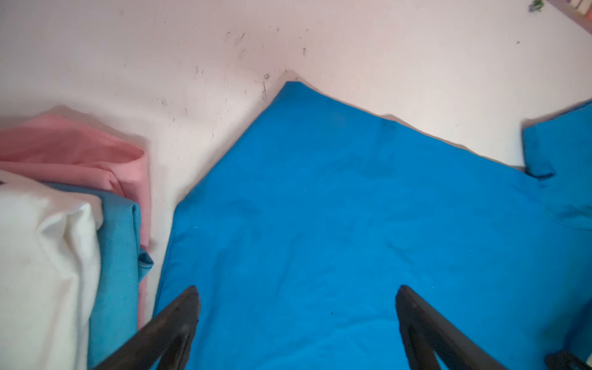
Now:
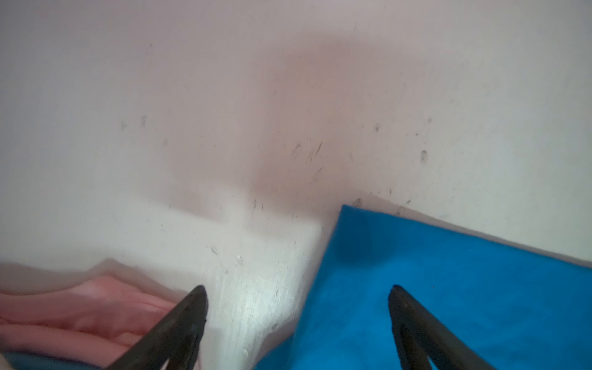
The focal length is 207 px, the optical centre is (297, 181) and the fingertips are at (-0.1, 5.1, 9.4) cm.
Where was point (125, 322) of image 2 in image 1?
[80, 154]
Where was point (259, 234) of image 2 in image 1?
[200, 92]
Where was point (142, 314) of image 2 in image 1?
[99, 148]
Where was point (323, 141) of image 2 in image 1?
[245, 32]
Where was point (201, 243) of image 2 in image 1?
[152, 96]
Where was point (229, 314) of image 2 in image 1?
[175, 153]
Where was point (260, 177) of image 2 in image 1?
[201, 51]
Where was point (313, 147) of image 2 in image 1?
[238, 35]
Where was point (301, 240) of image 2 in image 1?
[230, 98]
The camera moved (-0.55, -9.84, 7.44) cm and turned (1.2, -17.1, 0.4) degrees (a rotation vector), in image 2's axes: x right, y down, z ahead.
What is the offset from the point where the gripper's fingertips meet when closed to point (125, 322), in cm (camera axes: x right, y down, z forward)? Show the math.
Match in image 1: (80, 154)
Lens distortion: small
With the camera's turn undone = (80, 154) rotated by (-1.2, 17.1, -0.4) degrees = (181, 165)
Parallax in y = 165 − 322 = -157 px
Pixels from centre = 165 − 181 = -16 px
Depth = (focal length × move down − pixels from centre × move ahead) ÷ parallax = (207 × (-9.84) − (-16) × 7.44) ÷ (-157) = (-2036.88 − (-119.04)) ÷ (-157) = -1917.84 ÷ (-157) = 12.2 cm
Right of the camera ≈ -10.2 cm
Down from the camera ≈ 7.8 cm
Offset = (right, down, depth) − fingertips = (-10.2, 7.8, 12.2) − (-0.1, 5.1, 9.4) = (-10.1, 2.7, 2.8) cm
Between the fingers? no
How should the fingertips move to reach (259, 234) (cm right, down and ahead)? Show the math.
Match in image 1: (200, 92)
Lens distortion: small, but non-square pixels can throw off triangulation
Estimated depth ≈ 12.6 cm
Right of the camera ≈ -2.3 cm
Down from the camera ≈ 3.0 cm
Offset = (right, down, depth) − fingertips = (-2.3, 3.0, 12.6) − (-0.1, 5.1, 9.4) = (-2.2, -2.1, 3.2) cm
Between the fingers? no
